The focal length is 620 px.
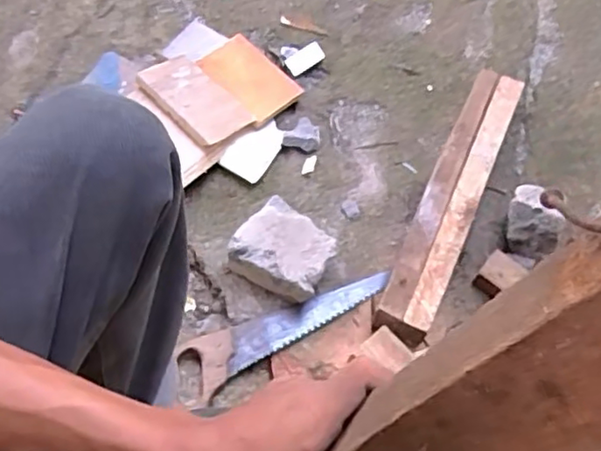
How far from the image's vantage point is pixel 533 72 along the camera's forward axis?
1237 mm

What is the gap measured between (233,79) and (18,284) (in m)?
0.745

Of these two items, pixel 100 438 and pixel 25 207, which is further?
pixel 25 207

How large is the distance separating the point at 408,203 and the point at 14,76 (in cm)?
71.5

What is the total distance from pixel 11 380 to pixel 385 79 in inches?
37.56

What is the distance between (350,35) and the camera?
1.212 m

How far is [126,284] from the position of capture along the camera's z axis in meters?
0.440

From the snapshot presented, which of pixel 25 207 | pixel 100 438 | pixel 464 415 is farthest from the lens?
pixel 25 207

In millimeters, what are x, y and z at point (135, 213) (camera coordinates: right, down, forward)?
(-115, -9, 419)

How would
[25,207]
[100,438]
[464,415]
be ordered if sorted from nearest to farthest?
[464,415]
[100,438]
[25,207]

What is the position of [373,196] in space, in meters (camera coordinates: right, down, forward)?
(0.111, -0.052, 1.038)

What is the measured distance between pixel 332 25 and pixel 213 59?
0.280m

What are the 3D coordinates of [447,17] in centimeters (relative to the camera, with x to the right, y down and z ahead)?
(29.0, -42.6, 128.2)

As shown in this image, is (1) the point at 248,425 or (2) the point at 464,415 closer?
(2) the point at 464,415

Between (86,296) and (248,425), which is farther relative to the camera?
(86,296)

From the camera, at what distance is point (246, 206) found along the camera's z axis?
100.1 cm

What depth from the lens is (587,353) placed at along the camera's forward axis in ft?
0.694

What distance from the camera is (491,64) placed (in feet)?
3.968

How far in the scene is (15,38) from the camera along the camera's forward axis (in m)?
1.061

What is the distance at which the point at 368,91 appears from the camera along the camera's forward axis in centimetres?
115.4

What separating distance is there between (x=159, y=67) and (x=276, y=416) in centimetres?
79.3

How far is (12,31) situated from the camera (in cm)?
107.4

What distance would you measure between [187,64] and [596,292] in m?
0.943
